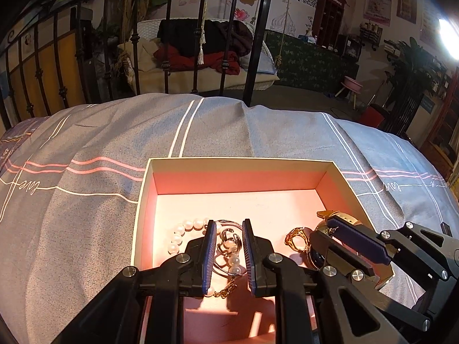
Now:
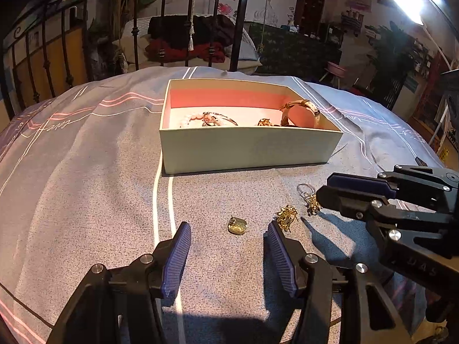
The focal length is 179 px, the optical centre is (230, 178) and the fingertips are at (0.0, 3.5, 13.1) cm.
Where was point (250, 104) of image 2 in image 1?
[274, 187]
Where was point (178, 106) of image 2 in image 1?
[167, 192]
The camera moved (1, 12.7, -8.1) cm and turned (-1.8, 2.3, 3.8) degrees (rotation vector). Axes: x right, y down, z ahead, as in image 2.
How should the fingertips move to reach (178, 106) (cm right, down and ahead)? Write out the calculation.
Match in image 1: (167, 192)
Lens distortion: too large to triangulate
Estimated depth ~ 25.6 cm
Right of the camera ~ -8.1 cm
Down from the camera ~ -11.4 cm
From the fingertips = (right, down, depth) - fingertips = (-8.1, -11.4, 25.6) - (0.0, 3.5, 13.1) = (-8.1, -14.9, 12.5) cm
Between the fingers? no
